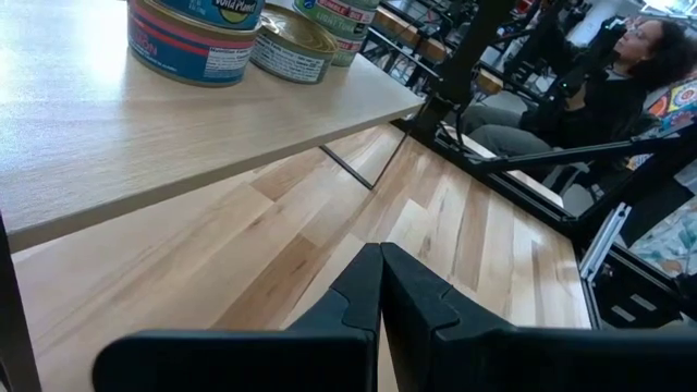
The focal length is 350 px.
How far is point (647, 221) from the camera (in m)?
2.93
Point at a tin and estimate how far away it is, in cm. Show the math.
Location: (194, 52)
Edge pixels: (177, 80), (192, 20)
Apparent span = sqrt((192 - 177)^2 + (80 - 20)^2) = 62 px
True span: about 4.1 cm
Distance = focal length * true span / apparent span = 350 * 4.1 / 62 = 23.1 cm
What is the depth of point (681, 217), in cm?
284.3
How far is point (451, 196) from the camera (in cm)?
60.2
